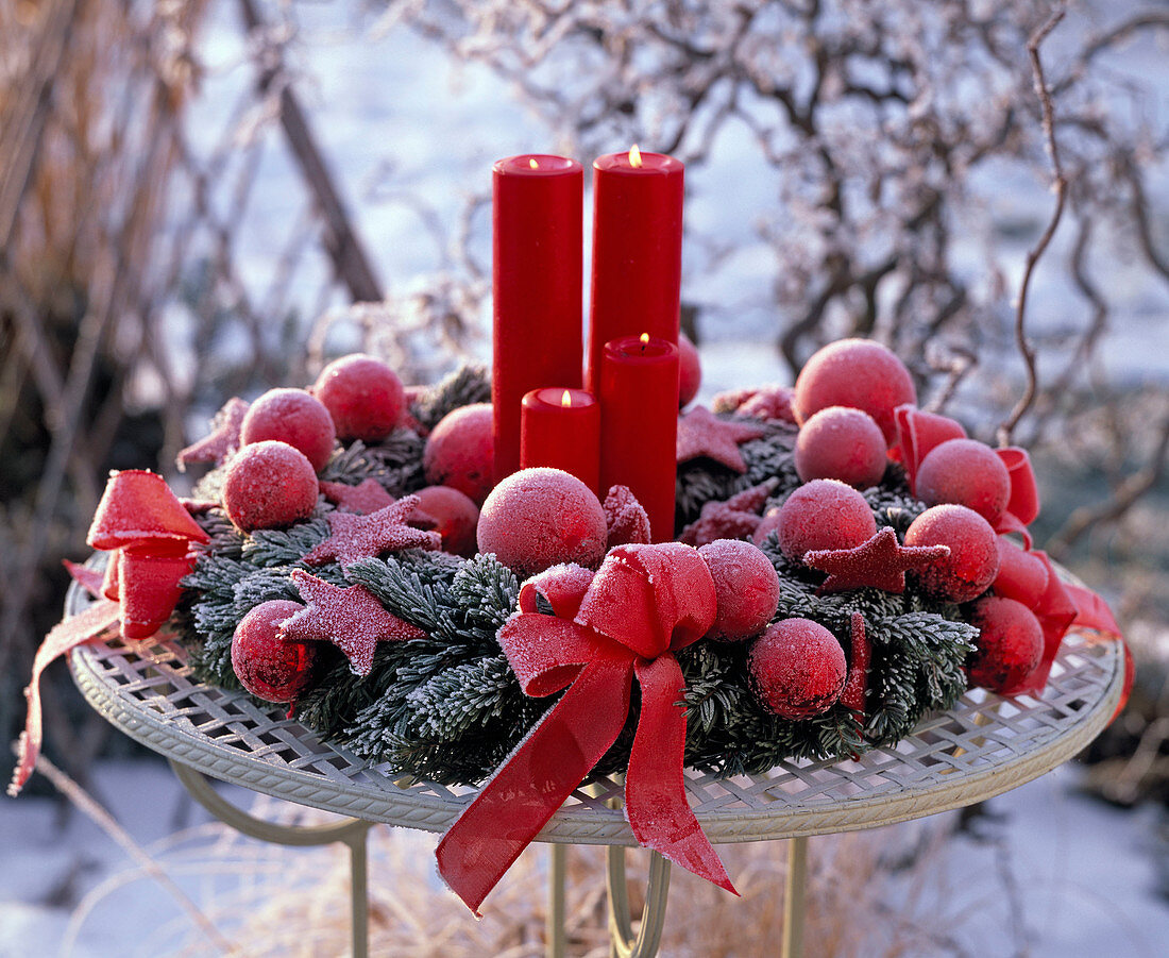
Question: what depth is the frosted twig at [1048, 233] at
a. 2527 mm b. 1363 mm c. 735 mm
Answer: b

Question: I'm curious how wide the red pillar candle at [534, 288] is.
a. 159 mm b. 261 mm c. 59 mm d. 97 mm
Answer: c

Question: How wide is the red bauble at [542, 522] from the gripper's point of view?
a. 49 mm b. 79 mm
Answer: b

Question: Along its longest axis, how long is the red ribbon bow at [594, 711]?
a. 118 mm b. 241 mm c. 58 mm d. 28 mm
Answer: b

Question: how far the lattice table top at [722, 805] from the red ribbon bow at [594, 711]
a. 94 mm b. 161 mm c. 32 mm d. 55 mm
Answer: a

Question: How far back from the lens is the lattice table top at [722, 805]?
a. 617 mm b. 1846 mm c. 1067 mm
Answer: c

